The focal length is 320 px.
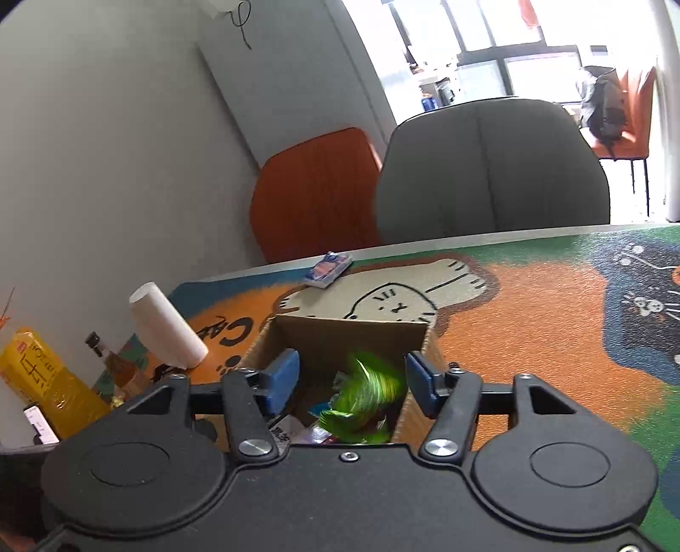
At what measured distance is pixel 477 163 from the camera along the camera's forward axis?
56.2cm

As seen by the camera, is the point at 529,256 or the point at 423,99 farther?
the point at 423,99

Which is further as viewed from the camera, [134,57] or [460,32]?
[460,32]

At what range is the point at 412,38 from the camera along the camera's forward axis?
2239mm

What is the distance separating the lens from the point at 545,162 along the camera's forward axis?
470 millimetres

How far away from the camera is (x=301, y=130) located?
2.934 feet

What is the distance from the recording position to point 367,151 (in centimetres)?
75.4

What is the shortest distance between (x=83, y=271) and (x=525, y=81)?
327.0cm

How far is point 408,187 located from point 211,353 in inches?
18.45

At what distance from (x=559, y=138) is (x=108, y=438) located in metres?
0.65

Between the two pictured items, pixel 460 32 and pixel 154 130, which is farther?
pixel 460 32

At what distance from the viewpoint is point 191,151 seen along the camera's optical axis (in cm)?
83.9

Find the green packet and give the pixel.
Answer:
(365, 395)

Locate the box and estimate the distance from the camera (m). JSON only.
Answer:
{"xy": [347, 329], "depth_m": 0.251}

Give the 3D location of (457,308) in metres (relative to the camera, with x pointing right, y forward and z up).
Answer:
(0.124, 0.349, -0.030)

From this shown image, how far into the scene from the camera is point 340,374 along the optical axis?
29.0 centimetres

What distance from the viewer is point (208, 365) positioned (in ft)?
1.44

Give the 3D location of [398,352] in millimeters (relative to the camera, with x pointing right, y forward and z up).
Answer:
(38, 238, -54)

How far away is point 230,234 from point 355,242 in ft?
1.38
